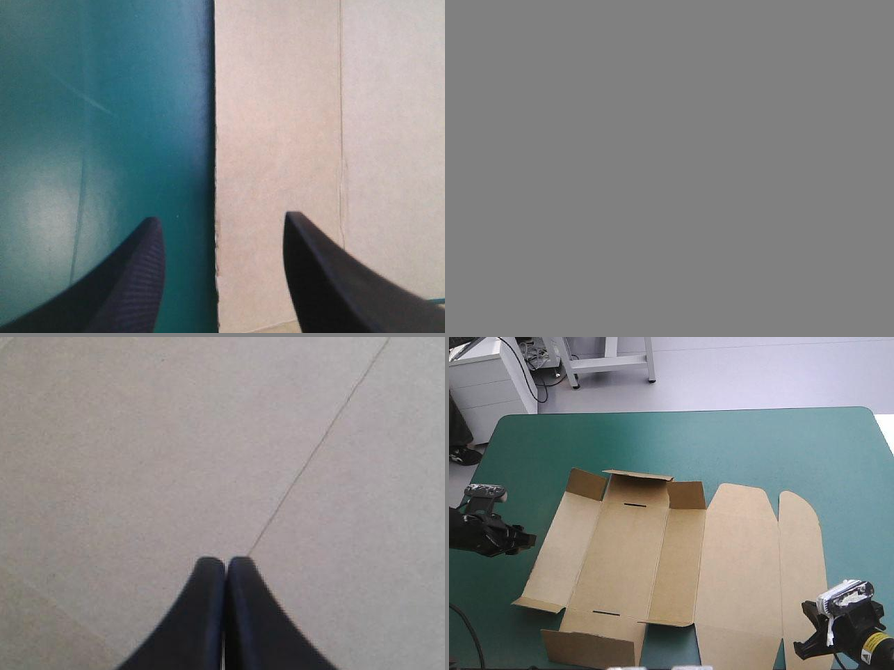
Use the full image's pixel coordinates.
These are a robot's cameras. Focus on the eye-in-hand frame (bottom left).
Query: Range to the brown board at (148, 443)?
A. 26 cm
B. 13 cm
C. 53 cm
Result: A
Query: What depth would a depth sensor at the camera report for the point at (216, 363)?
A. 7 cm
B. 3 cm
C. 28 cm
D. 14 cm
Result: C
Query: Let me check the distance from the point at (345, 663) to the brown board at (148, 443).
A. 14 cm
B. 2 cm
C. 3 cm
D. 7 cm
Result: A
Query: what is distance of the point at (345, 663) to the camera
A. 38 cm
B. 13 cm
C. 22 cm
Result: C
